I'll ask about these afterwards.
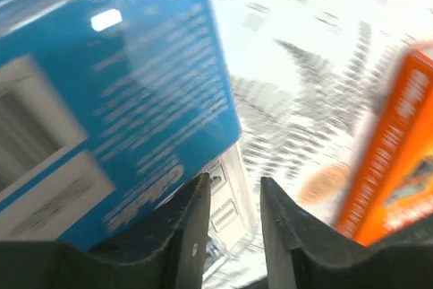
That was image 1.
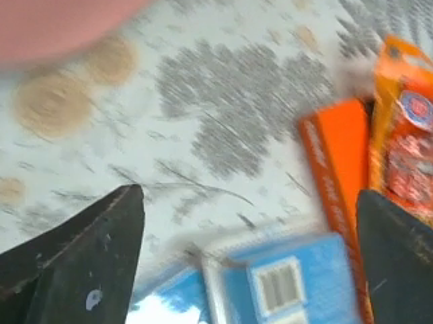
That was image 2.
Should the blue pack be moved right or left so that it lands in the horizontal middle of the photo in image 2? left
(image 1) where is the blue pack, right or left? left
